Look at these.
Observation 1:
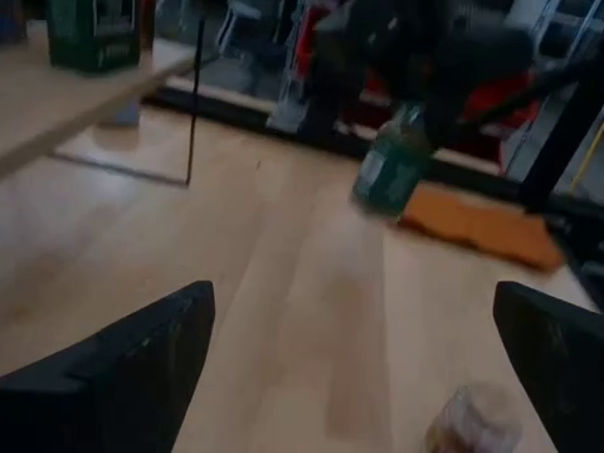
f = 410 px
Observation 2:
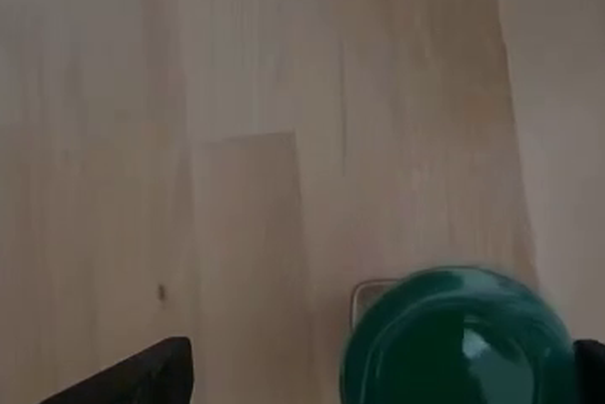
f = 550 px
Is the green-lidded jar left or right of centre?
Right.
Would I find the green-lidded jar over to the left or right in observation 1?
Right.
